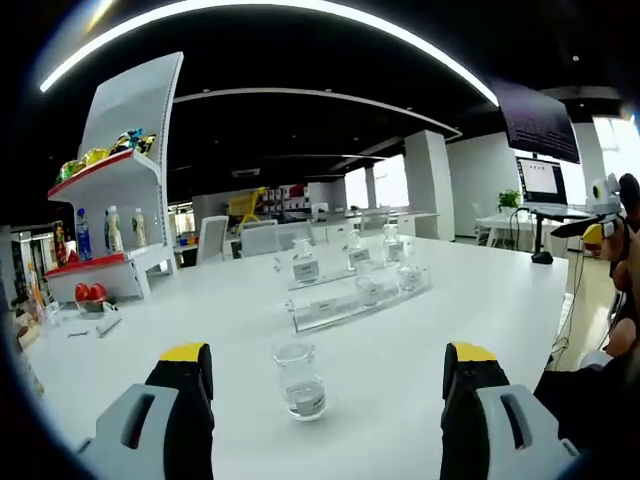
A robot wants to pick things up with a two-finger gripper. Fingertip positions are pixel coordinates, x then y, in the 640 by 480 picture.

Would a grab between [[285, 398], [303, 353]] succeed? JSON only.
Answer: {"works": true}

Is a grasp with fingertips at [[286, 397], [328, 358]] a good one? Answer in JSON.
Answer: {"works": true}

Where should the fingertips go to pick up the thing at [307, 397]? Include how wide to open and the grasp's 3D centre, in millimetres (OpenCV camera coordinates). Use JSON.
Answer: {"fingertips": [[273, 370], [327, 374]], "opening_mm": 54, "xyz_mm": [-25, 121, 171]}

